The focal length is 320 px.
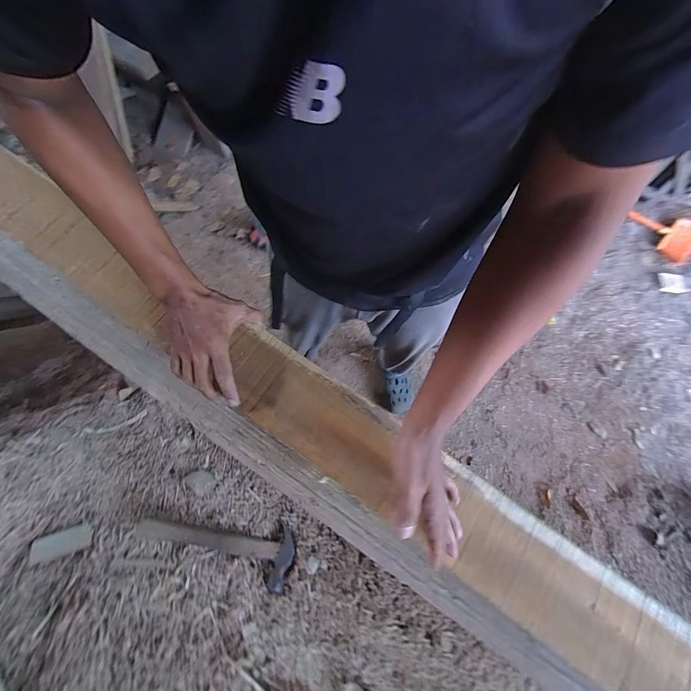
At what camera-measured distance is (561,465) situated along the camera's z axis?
1.209 metres

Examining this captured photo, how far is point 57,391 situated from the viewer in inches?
30.19

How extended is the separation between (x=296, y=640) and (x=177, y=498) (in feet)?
1.002

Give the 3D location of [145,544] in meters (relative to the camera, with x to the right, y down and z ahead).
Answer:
(-0.345, 0.343, 0.550)

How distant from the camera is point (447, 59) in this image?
143mm

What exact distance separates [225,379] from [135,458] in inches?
13.24

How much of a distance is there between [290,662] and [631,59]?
74.6cm

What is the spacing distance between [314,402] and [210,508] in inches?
12.31

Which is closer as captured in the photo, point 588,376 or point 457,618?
point 457,618

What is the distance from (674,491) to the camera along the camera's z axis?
45.73 inches

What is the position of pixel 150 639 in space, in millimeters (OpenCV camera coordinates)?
(-296, 446, 483)

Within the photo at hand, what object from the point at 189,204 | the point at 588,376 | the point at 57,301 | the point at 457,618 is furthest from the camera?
the point at 189,204

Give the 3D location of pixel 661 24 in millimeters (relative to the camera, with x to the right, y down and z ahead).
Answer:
(144, -146, 145)

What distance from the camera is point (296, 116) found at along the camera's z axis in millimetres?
183

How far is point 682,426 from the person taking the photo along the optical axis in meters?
1.279

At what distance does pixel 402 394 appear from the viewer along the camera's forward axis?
1.259 m

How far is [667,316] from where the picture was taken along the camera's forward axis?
57.98 inches

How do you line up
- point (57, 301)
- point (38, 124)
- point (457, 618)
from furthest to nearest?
point (57, 301)
point (457, 618)
point (38, 124)

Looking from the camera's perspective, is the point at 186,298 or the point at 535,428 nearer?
the point at 186,298

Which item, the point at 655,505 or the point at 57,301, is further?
the point at 655,505

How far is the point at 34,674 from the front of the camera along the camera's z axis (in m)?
0.448

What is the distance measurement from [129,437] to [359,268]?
0.573m

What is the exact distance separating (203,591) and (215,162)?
1.840m
